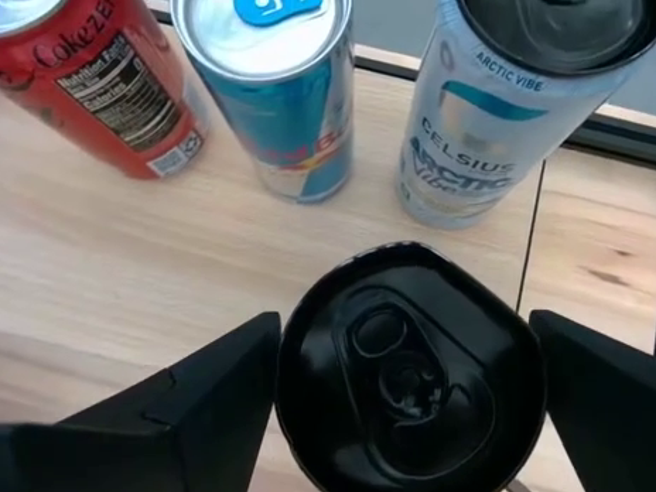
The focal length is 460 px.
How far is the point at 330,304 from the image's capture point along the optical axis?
9.7 centimetres

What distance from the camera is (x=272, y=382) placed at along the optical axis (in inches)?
3.83

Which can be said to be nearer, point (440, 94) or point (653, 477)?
point (653, 477)

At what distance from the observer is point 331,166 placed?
0.214 meters

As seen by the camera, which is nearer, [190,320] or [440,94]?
[440,94]

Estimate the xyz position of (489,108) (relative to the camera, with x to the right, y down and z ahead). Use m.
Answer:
(0.044, -0.037, 0.120)

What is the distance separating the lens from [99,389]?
0.295 meters

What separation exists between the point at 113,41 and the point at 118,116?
3.5 centimetres

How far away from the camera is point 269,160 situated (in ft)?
0.629

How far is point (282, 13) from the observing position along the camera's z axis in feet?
0.439

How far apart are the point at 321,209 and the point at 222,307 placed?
0.077m

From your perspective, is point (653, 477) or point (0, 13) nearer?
point (653, 477)

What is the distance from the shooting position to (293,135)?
0.542ft

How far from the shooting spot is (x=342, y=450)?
0.294ft

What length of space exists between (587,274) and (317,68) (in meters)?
0.240

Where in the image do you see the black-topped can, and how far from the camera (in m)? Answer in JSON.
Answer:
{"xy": [406, 365], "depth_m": 0.090}

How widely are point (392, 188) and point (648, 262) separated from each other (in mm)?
183

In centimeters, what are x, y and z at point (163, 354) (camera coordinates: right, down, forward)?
(-8.8, 5.8, 25.2)
